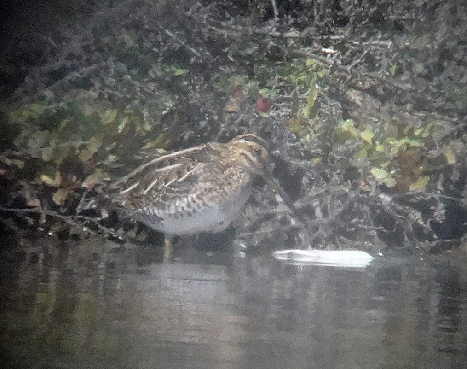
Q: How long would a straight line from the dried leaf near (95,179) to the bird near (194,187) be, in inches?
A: About 4.7 inches, straight-line.
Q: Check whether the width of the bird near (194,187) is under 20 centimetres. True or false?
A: true
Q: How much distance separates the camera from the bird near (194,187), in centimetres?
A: That's 120.6 centimetres.
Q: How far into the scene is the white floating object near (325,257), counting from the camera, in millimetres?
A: I'd say 1187 millimetres.
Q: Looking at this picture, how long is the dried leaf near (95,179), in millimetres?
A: About 34 millimetres, I think.
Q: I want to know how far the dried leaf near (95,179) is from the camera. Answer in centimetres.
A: Somewhere near 120.8 centimetres.
